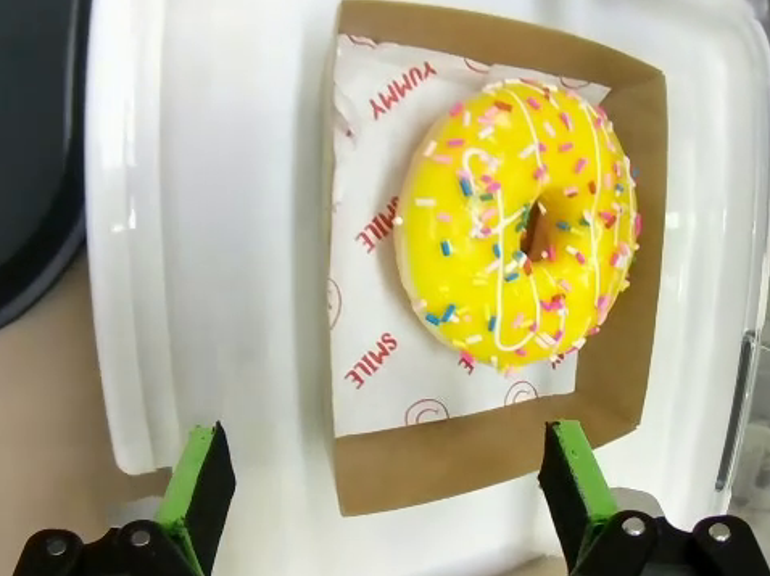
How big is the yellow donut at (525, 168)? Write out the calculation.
Actual size: about 8.8 cm
Opposite edges: (478, 360), (558, 87)
Size in pixels = sqrt((558 - 478)^2 + (360 - 87)^2) = 284 px
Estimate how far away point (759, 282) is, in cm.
27.6
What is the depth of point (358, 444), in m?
0.18
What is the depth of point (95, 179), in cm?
12.3
